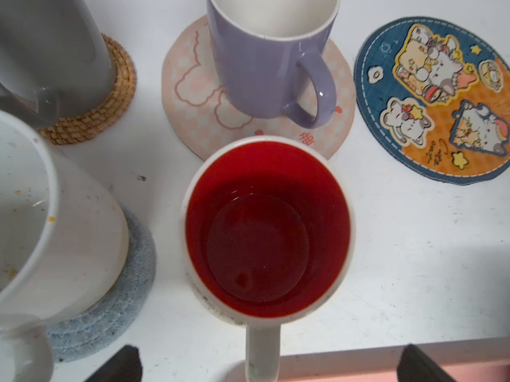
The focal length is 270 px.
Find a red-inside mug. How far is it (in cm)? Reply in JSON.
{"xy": [267, 215], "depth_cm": 20.4}
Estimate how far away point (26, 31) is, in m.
0.150
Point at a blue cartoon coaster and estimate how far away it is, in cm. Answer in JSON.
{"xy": [440, 102], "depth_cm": 26.6}
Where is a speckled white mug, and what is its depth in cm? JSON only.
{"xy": [6, 232], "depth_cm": 17.4}
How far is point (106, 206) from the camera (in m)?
0.150
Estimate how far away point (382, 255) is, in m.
0.220
